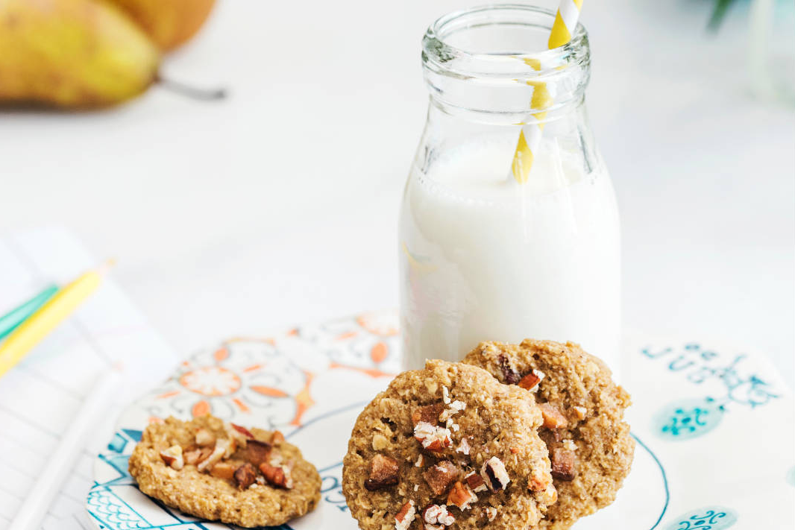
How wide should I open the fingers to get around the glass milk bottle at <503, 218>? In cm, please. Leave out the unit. 6.5
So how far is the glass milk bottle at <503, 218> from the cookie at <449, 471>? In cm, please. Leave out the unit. 8.1
